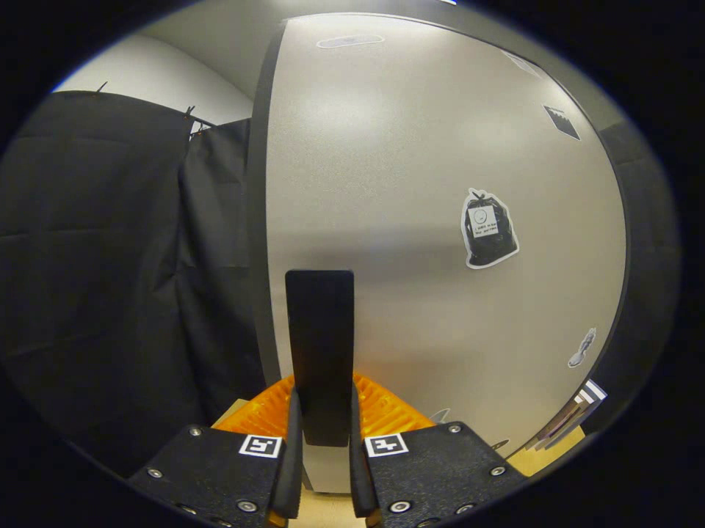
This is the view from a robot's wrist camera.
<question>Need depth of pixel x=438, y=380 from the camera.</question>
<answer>About 0.135 m from the camera.</answer>
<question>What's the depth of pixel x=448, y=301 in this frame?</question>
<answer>Pixel x=448, y=301 sits about 0.128 m away.</answer>
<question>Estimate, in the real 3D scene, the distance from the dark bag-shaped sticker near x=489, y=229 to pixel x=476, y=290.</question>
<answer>That's roughly 0.041 m.</answer>
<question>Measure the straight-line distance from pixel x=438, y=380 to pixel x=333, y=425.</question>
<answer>The distance is about 0.075 m.</answer>
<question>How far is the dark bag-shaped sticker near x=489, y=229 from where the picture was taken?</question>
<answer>Somewhere near 0.122 m.</answer>
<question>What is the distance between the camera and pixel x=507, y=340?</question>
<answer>About 0.132 m from the camera.</answer>
